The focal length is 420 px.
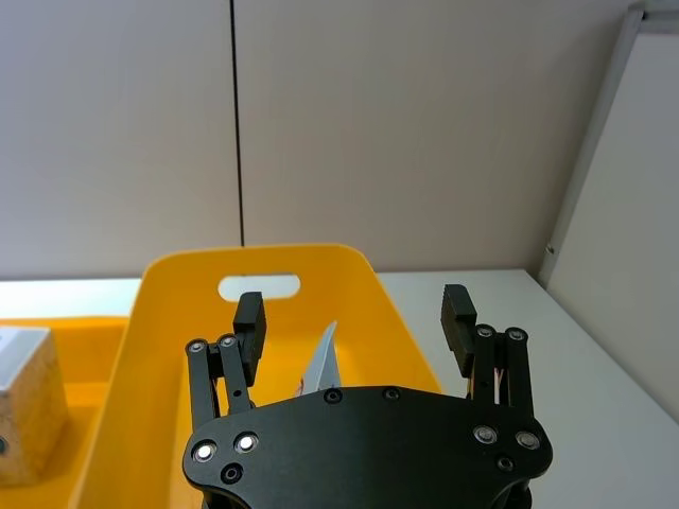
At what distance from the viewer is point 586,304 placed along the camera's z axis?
468 millimetres

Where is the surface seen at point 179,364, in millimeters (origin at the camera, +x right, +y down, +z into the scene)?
(-151, 104, 387)

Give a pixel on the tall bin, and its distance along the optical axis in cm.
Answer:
(159, 318), 35.2 cm

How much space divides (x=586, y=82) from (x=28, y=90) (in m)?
0.571

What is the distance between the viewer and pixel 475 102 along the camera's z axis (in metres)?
0.449

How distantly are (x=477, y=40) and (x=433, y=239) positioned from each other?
226 millimetres

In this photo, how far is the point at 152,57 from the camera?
0.392 metres

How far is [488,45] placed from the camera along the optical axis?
0.424 meters

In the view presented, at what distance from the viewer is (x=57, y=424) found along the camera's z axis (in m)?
0.326

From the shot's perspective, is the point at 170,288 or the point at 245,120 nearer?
the point at 170,288

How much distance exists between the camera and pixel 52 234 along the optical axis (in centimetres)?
47.2

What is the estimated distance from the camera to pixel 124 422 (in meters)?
0.247

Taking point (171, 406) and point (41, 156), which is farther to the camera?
point (41, 156)

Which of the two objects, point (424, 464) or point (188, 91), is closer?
point (424, 464)

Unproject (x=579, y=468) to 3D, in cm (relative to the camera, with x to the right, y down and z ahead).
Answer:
(18.5, 16.8, 32.0)

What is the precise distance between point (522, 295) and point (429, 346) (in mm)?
163

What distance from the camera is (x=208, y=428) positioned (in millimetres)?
111
